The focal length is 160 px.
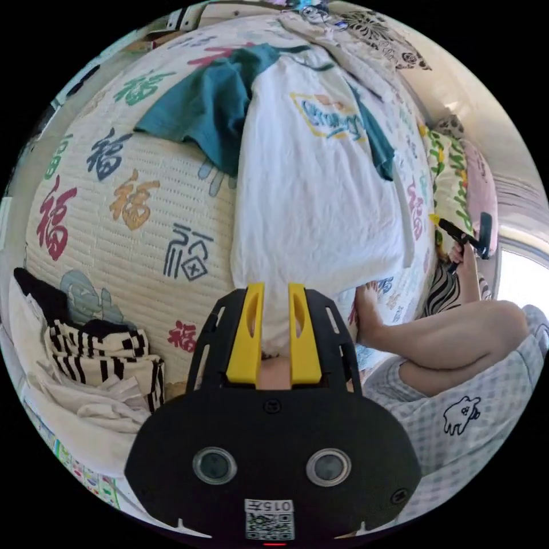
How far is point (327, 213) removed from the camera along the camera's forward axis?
22.3 centimetres

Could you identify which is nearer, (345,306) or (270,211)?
(270,211)

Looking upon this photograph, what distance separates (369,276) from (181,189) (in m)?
0.346

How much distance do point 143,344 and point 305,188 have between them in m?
0.289

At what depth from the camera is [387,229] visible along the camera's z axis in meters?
0.296

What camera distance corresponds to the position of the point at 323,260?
0.238 meters

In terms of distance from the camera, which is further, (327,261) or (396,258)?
(396,258)

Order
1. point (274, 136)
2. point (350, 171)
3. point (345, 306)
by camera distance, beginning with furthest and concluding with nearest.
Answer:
point (345, 306) → point (350, 171) → point (274, 136)

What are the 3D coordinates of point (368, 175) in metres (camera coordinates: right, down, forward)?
(0.183, -0.206, 0.248)

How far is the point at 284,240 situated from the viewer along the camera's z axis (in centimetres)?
20.4

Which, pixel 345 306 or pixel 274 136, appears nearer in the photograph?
pixel 274 136

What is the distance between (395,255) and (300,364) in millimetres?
400

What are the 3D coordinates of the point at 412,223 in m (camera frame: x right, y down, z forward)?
(0.425, -0.176, 0.375)

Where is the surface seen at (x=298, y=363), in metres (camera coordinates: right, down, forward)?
(0.010, 0.038, 0.066)

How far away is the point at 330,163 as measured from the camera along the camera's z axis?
8.16 inches

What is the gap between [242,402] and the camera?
1.81 inches

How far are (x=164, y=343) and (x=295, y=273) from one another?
20.0cm

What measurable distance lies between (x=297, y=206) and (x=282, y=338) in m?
0.191

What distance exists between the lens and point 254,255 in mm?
190

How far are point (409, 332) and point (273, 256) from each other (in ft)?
1.067

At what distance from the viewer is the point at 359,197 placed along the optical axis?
24.6cm

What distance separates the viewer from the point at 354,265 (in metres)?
0.270

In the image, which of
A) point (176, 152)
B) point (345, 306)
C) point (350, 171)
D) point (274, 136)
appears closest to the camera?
point (176, 152)
